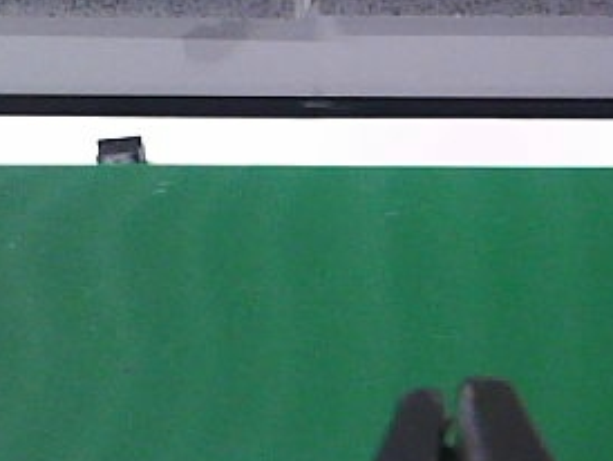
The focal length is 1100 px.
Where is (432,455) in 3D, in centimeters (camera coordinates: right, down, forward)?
(1.1, 1.9, 9.6)

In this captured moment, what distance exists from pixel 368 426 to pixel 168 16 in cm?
32.5

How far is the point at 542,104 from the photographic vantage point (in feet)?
1.809

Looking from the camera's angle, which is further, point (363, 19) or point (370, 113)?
point (370, 113)

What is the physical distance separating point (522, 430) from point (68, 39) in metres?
0.511

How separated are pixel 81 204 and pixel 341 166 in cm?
8.5

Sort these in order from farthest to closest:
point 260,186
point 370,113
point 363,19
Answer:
point 370,113 → point 363,19 → point 260,186

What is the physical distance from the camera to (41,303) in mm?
328

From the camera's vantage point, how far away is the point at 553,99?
0.550 meters

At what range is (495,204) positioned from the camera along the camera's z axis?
347 mm

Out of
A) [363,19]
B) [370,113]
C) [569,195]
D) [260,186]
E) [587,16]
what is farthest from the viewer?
[370,113]

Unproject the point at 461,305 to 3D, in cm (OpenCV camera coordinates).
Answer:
(4.3, 2.1, 30.5)

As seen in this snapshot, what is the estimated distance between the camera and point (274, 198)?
0.365m

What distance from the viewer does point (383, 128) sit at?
1.815 ft

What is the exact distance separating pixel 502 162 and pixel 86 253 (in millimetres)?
232

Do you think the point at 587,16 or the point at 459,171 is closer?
the point at 459,171

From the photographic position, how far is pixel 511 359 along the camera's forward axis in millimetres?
283

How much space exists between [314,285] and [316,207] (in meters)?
0.043

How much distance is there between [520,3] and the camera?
0.506 metres

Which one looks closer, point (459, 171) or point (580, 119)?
point (459, 171)

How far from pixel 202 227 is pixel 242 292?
0.041 m

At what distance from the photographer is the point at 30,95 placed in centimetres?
60.6

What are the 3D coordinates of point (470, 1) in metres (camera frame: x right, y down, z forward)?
(0.077, -0.108, 0.511)
